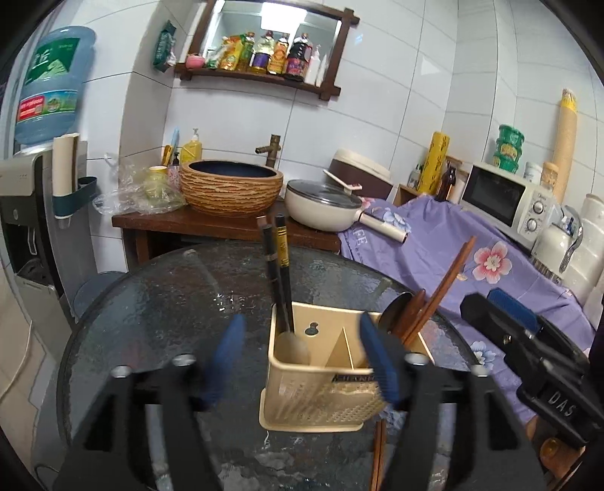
distance camera the spot at (144, 132)
I need it in centimetres. Number only.

66.1

distance camera the spot at (260, 160)
I need it in centimetres. Number only.

103.1

distance camera the spot at (185, 146)
I need it in centimetres. Number only.

85.3

distance camera the spot at (364, 158)
I need it in centimetres. Number only.

92.6

